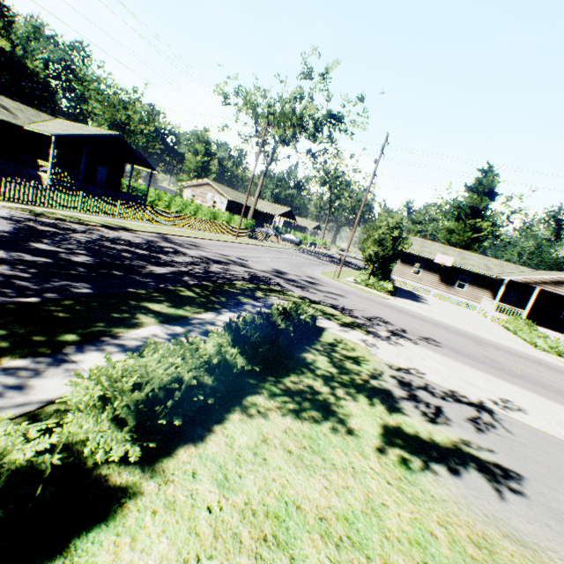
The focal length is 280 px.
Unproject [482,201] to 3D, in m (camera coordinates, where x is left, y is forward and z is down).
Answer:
(-29.26, 41.16, -11.77)

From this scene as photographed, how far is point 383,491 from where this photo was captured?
13.0ft

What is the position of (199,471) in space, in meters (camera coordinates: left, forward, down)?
(1.00, 3.43, 2.30)

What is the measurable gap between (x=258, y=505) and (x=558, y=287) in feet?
111

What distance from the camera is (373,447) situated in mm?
4801

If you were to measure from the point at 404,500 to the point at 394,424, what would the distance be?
1815 millimetres

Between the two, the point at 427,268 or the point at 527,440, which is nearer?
the point at 527,440

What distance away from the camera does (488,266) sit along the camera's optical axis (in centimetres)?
3288

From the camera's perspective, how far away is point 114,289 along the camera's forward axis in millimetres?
7957

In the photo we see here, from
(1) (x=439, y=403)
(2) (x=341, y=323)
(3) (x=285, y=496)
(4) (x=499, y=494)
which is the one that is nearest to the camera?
(3) (x=285, y=496)

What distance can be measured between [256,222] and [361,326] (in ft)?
166

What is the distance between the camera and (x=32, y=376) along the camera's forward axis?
392 centimetres

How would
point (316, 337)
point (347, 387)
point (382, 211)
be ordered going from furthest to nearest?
point (382, 211) → point (316, 337) → point (347, 387)

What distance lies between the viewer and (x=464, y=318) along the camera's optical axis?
81.6 feet

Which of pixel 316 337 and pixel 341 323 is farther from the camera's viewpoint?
pixel 341 323

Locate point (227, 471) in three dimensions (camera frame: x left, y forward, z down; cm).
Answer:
(68, 353, 238)

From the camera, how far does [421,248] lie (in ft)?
115

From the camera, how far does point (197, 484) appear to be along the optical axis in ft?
10.7

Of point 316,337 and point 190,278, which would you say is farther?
point 190,278

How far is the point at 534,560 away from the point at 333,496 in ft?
8.86

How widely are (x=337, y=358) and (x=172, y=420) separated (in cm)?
516

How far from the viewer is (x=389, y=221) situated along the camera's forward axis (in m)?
22.9

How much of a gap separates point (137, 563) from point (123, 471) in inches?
37.2
